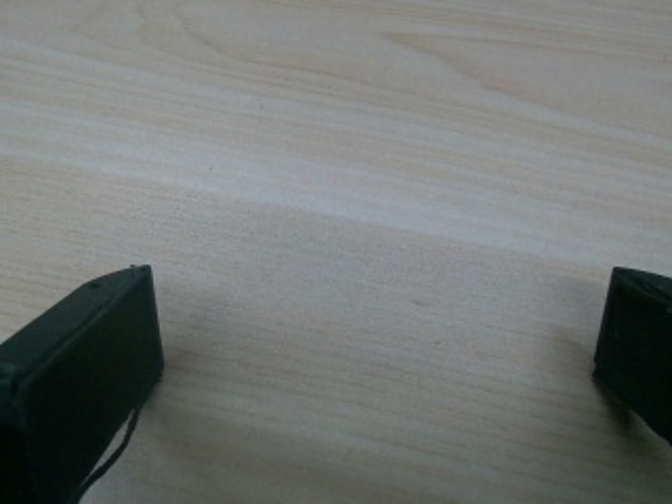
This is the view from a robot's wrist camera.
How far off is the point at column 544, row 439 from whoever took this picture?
That's 9.2 centimeters.
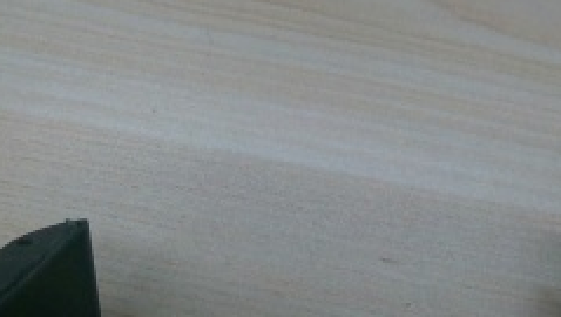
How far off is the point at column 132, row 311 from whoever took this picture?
That's 9.9 centimeters.
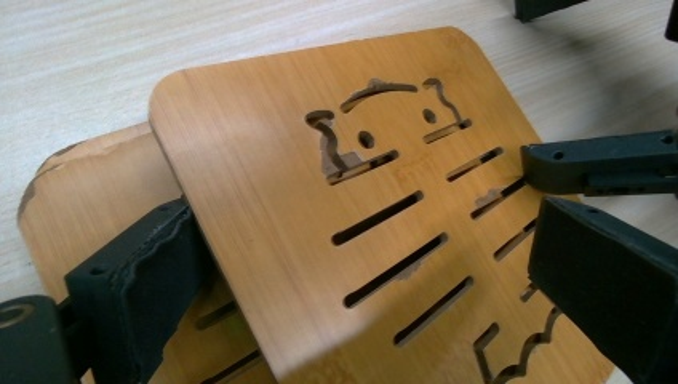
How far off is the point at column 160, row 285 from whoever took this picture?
That's 6.5 centimeters.
